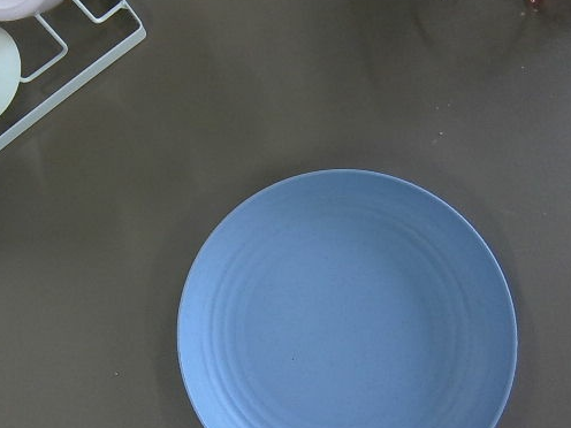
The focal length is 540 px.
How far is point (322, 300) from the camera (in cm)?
38.7
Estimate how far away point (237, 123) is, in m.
0.408
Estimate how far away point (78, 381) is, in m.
0.400
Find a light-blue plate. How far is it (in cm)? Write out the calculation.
Location: (348, 318)
Edge pixels: (179, 338), (516, 338)
Size in pixels = 516 - 179 = 337 px
Physical size ≈ 22.7 cm
Distance from the camera = focal length * physical size / size in pixels = 540 * 22.7 / 337 = 36.4 cm
